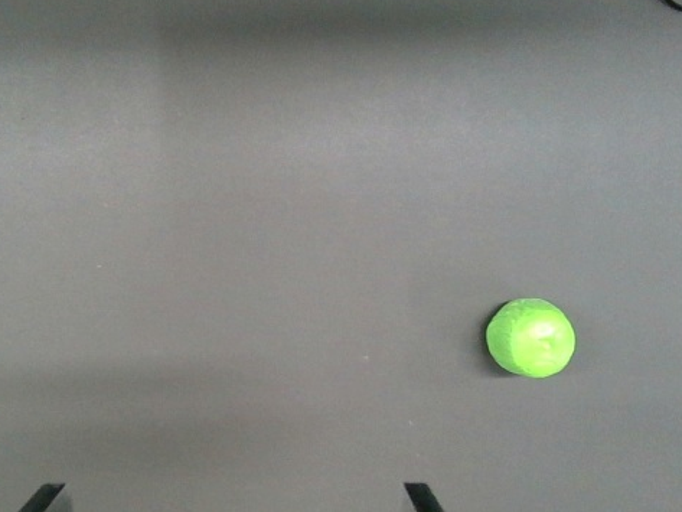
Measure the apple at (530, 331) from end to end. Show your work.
Real size ~ 7.3 cm
Opposite edges: (530, 299), (530, 377)
Size in the image = 377 - 299 = 78 px
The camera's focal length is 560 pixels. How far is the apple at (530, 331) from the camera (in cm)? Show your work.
Distance from the camera = focal length * real size / size in the image = 560 * 7.3 / 78 = 52.4 cm
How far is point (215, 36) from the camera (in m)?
0.532
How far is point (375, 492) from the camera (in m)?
0.604
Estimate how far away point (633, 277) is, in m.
0.555
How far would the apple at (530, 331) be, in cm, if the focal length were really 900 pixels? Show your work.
Distance from the camera = focal length * real size / size in the image = 900 * 7.3 / 78 = 84.2 cm
